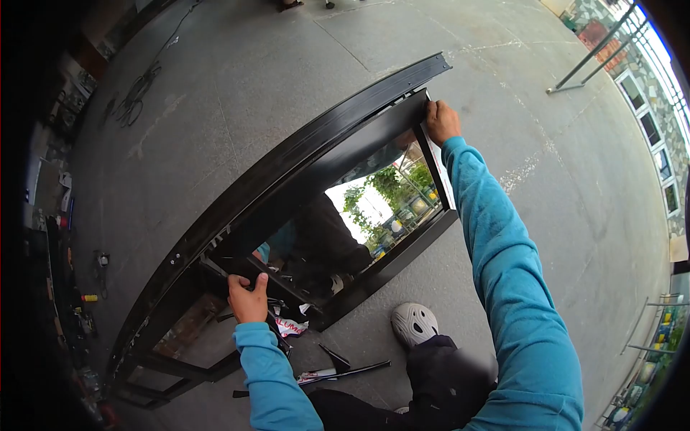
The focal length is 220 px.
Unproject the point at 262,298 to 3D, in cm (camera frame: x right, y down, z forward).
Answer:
(-18.8, 15.9, 35.2)

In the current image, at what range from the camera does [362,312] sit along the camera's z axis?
0.602 m

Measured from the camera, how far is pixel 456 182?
0.349 metres

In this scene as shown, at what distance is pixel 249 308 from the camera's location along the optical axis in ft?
1.063

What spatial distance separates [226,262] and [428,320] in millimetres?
536

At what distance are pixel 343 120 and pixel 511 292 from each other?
0.307 m

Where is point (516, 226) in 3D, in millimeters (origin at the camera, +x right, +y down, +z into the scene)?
(199, 20, 242)

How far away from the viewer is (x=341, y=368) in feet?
1.814

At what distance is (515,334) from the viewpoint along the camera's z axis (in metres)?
0.162

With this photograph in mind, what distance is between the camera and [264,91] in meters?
0.735

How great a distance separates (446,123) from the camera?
37.8 centimetres

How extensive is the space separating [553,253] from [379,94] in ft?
2.875

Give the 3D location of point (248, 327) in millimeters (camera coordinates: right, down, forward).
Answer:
(-196, 194, 298)

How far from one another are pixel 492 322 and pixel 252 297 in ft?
1.236

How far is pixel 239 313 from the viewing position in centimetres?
31.6

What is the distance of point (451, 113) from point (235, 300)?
21.19 inches

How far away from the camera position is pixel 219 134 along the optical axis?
2.292ft
